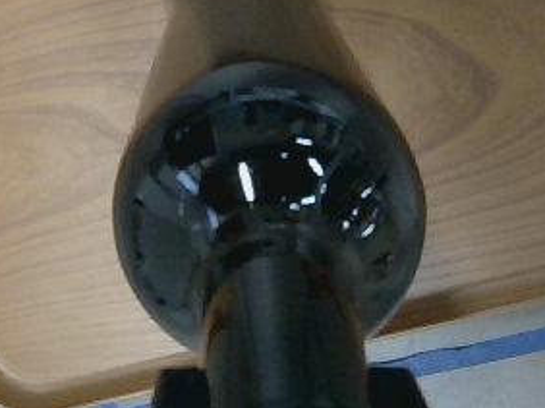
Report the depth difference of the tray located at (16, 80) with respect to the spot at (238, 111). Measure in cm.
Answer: 17 centimetres
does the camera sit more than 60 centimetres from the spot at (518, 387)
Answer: no
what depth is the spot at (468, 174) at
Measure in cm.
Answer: 38 centimetres
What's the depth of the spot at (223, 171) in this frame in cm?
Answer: 19 centimetres
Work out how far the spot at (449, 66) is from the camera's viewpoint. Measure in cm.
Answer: 36 centimetres
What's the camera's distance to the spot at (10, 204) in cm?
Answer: 38 centimetres
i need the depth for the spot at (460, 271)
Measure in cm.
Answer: 39 centimetres
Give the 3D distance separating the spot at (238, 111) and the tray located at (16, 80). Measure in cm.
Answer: 20 centimetres
